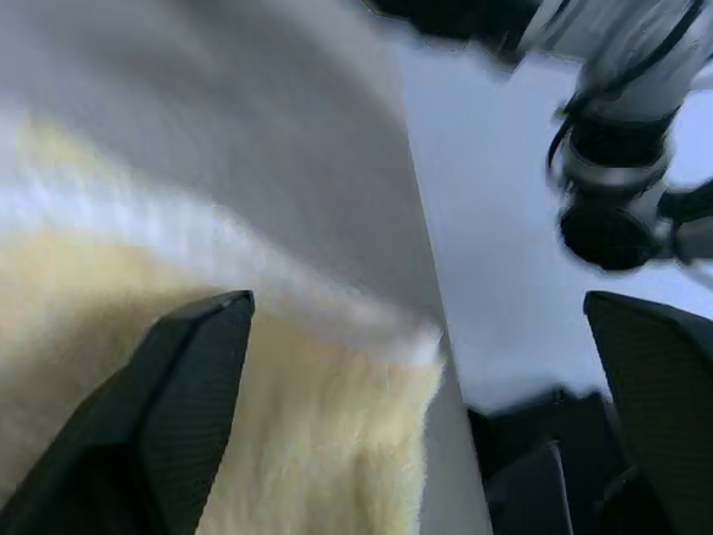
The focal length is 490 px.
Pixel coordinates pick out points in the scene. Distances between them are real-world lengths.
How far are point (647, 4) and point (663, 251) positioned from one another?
0.168 metres

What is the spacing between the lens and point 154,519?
0.062 metres

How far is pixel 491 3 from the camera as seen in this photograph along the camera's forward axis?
0.621 ft

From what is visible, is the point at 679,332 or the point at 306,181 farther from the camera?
the point at 306,181

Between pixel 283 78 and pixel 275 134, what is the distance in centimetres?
5.8

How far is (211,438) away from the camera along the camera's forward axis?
0.077 m

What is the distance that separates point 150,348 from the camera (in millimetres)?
70

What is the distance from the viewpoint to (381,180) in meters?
0.310

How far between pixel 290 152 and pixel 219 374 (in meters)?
0.176

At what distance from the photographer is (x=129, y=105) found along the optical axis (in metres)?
0.170

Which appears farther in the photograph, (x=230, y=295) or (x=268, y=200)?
(x=268, y=200)

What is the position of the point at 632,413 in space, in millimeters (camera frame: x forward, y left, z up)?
(83, -49, -26)

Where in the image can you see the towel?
(297, 437)

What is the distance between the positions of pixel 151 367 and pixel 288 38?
0.297m

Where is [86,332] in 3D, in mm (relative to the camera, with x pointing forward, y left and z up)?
(92, 51, -12)

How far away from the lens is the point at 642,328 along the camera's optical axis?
0.081 meters

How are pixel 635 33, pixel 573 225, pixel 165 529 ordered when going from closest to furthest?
pixel 165 529
pixel 635 33
pixel 573 225

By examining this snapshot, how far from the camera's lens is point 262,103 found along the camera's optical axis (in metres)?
0.244
